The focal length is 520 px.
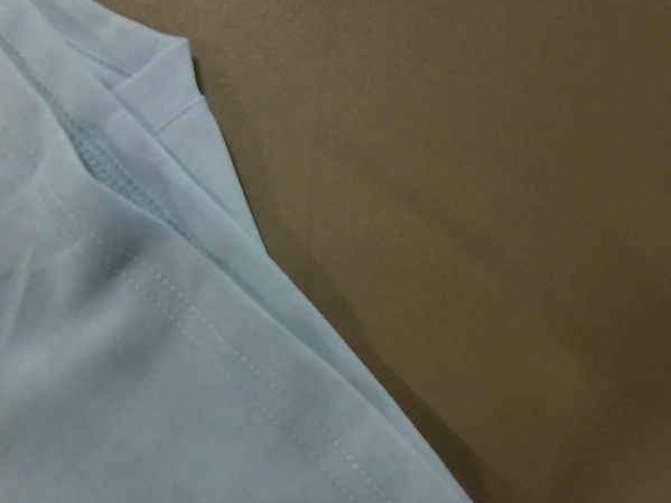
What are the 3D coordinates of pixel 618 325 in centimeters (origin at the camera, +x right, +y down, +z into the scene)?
(7.7, 2.0, 14.0)

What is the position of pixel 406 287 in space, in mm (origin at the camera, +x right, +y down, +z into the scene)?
(20, 10, 145)

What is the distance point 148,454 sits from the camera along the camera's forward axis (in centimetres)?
14.1

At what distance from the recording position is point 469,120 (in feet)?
0.489

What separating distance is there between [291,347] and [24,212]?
88mm

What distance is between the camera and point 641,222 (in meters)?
0.143

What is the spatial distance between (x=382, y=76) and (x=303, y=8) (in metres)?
0.032

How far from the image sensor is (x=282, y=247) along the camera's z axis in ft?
0.485

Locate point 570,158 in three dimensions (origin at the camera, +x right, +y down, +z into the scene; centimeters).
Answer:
(6.7, -2.6, 14.6)

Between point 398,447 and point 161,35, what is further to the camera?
point 161,35

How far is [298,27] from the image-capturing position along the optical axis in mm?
155

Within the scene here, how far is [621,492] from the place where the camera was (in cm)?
13.5

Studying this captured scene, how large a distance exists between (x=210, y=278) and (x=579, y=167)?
10.9cm

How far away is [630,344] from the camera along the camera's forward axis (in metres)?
0.140

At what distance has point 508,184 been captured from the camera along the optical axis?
146 mm

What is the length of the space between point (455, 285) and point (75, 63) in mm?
130

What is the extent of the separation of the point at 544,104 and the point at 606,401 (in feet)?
0.277

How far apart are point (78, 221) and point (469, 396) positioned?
0.121 meters

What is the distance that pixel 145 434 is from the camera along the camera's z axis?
14.2 centimetres
